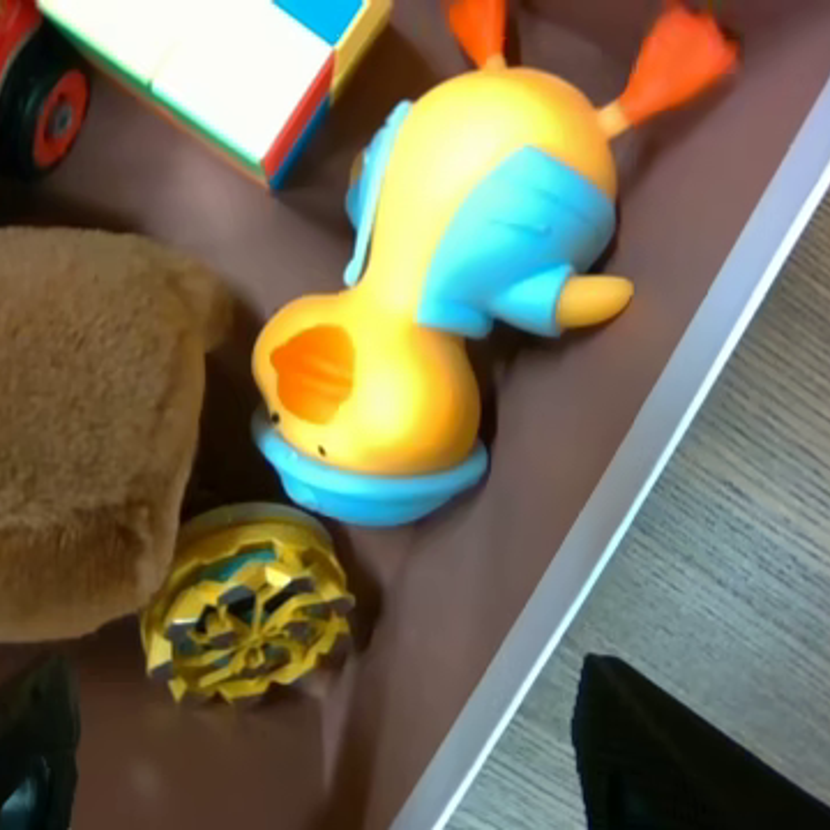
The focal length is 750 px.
The width across the yellow wheel-shaped toy at (243,623) works out to 49 mm.
From the blue-and-orange duck toy at (480,206) to the yellow wheel-shaped toy at (243,623) it is 108 mm.
